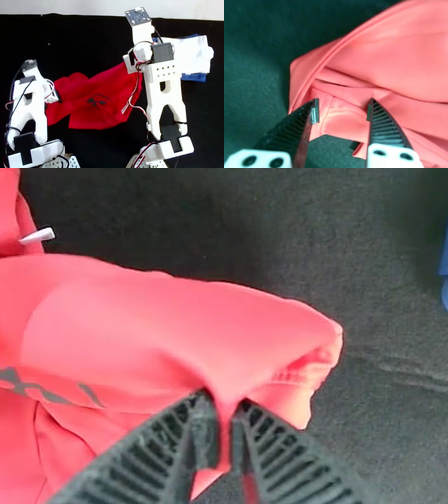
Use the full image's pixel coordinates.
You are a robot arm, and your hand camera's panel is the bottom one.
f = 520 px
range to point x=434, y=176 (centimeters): 27.0
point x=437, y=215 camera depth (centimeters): 27.1
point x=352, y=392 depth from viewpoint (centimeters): 28.3
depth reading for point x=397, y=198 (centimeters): 27.2
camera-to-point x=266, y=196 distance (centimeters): 27.7
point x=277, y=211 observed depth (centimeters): 27.8
